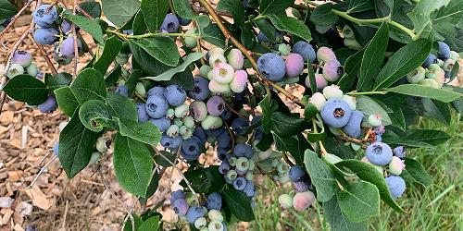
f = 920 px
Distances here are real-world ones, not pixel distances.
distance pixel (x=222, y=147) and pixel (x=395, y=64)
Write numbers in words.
Nineteen centimetres.

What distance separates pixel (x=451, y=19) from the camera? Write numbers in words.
Fifty-seven centimetres.

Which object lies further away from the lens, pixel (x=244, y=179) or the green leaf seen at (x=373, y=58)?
Pixel (x=244, y=179).

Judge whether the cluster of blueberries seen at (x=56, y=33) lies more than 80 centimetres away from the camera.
Nope.

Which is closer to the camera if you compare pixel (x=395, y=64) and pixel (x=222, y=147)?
Pixel (x=395, y=64).

